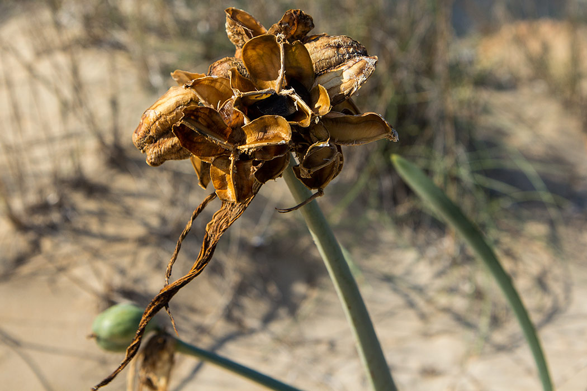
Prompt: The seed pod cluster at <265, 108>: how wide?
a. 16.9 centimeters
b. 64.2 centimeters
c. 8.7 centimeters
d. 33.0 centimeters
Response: c

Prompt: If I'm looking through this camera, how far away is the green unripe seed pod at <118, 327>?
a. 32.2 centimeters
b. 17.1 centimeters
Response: a

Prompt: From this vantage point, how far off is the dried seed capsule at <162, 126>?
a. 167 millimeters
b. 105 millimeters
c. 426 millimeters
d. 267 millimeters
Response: d

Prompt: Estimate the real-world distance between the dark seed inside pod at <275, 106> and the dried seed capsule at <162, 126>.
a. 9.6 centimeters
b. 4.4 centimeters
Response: b

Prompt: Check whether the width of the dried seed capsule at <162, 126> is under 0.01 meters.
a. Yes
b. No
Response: b

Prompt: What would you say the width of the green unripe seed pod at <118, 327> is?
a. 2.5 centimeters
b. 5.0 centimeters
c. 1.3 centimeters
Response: a

